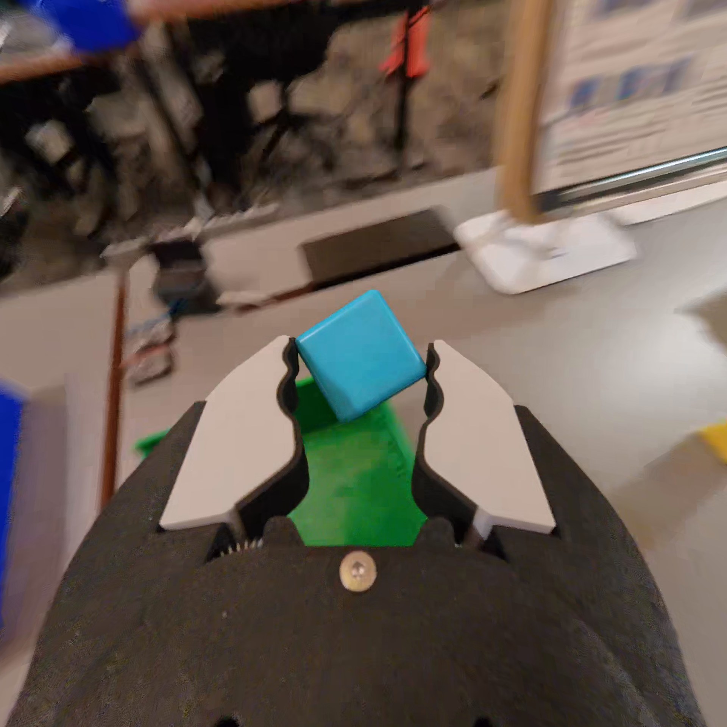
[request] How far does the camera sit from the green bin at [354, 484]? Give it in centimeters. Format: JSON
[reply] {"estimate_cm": 32.6}
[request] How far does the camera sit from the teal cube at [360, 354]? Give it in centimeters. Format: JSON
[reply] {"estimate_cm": 12.2}
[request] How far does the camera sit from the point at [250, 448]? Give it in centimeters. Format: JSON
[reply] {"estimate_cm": 7.6}
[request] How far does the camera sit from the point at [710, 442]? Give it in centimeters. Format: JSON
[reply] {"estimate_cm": 32.9}
